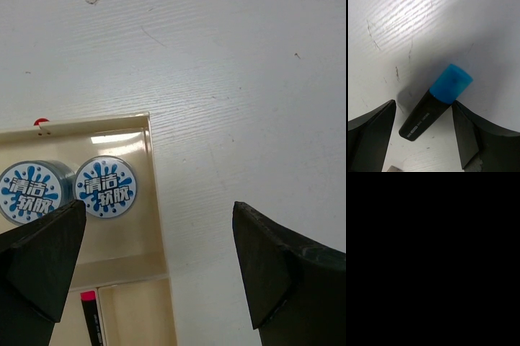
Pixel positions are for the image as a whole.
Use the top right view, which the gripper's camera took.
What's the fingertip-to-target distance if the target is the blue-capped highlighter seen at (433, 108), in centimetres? 1.6
